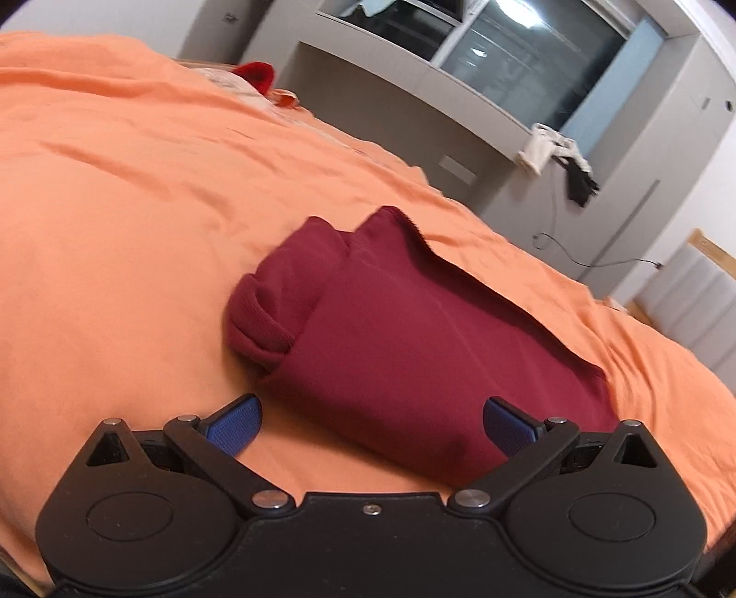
Question: How far from the camera would you say the orange bed sheet at (115, 207) is?
Answer: The depth is 14.7 cm.

Question: Who is nearer to the camera, the point at (560, 445) or the point at (486, 250)?
Answer: I'd say the point at (560, 445).

Question: What is the distance between the camera and the point at (137, 502)?
Answer: That's 5.2 cm.

